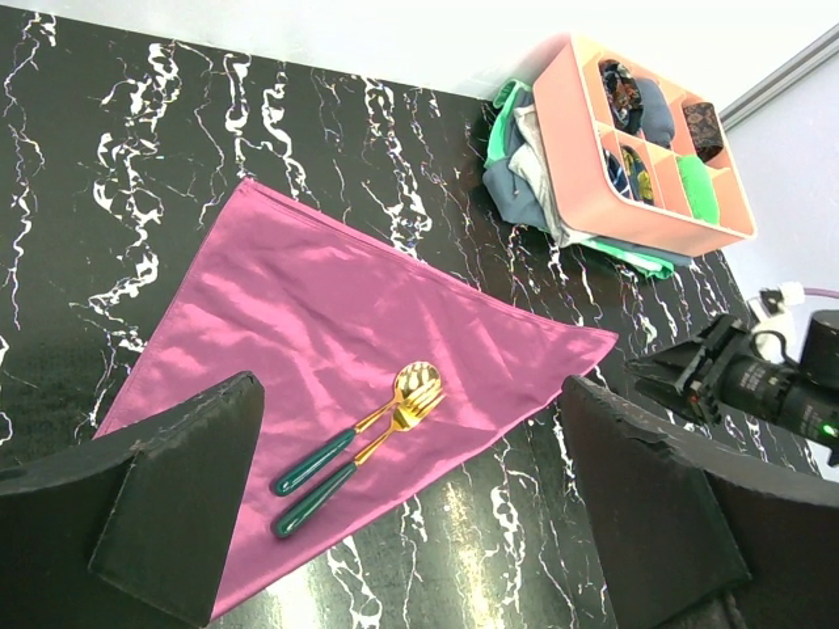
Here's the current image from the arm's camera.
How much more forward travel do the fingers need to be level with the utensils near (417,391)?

178 millimeters.

